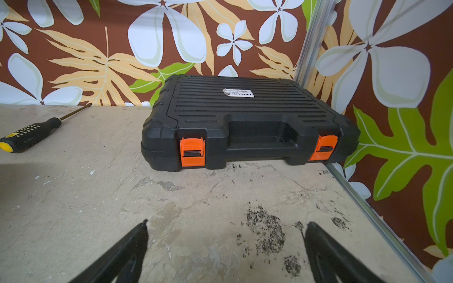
Operator: If the gripper moves 46 cm in the direction it points, is it still short of the black case at <245, 117>, or not?
Robot: No
Operator: Give the two-axis move, ignoring depth, that centers the gripper on the black case at <245, 117>. Reply in plain English.
Robot: 3.1 cm right and 0.1 cm up to line up with the black case at <245, 117>.
